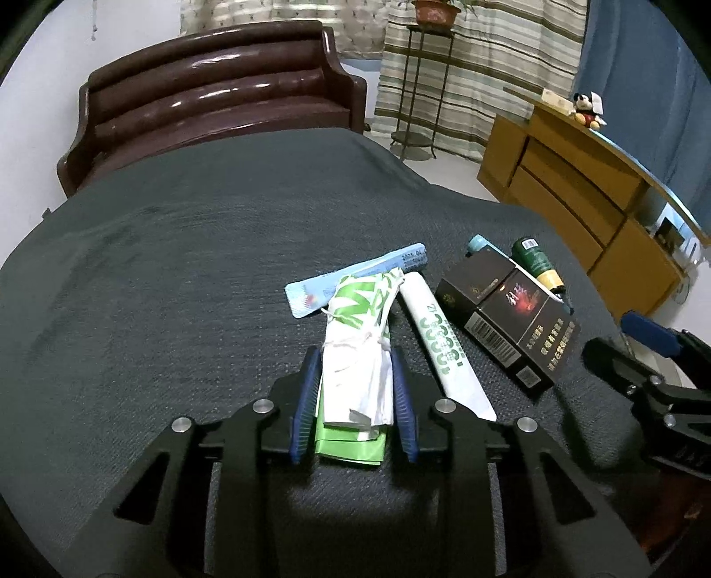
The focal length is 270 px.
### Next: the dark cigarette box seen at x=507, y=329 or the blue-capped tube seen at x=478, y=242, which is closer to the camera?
dark cigarette box

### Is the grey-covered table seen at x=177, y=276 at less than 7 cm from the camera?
no

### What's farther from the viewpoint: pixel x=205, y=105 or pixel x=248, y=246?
pixel x=205, y=105

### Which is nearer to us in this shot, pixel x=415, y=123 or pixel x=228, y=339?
pixel x=228, y=339

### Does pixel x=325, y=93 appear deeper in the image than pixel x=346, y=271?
yes

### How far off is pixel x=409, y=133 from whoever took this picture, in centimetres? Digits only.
165.6

